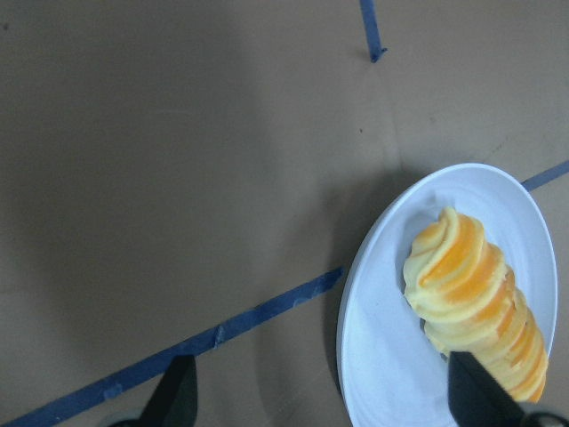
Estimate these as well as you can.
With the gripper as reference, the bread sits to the right.
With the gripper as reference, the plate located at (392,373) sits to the right.
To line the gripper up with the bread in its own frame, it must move 9mm up.
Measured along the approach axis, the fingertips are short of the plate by 94mm.
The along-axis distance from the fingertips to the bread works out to 69mm.
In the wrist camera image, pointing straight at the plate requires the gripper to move down.
